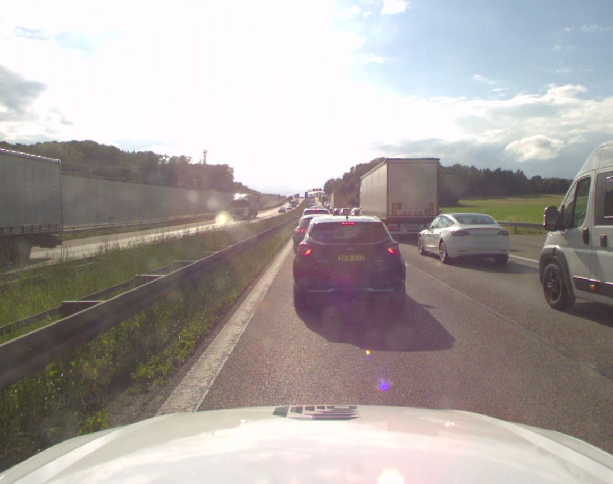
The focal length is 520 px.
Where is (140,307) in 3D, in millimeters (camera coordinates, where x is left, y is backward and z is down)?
(1857, -5816, 717)

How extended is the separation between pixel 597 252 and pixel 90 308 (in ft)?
19.9

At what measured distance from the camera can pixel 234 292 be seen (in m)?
9.67

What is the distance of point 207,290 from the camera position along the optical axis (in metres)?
8.34

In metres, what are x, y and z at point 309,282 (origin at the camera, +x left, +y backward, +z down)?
(-0.05, -7.55, 0.57)

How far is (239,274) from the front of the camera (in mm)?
10659

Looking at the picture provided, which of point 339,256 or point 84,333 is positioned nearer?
point 84,333

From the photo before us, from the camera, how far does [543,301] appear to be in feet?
28.2

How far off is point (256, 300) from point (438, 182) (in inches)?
711

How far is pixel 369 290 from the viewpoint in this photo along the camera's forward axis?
294 inches

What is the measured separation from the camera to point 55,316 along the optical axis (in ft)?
15.9

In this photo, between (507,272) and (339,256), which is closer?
(339,256)

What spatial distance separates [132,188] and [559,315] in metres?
69.5

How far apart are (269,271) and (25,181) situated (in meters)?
11.7

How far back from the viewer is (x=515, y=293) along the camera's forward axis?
927 cm

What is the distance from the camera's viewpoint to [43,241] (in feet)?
67.3

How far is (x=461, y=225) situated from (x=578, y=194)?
7.14 m

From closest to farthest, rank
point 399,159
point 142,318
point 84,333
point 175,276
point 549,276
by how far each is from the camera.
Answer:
point 84,333
point 142,318
point 175,276
point 549,276
point 399,159

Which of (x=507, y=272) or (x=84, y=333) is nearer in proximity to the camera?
(x=84, y=333)

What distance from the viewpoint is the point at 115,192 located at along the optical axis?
212 feet

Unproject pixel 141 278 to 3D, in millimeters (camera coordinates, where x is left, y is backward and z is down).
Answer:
(2167, -6814, 465)

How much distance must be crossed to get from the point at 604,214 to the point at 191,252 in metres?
6.43

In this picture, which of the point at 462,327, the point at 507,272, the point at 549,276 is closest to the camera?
the point at 462,327
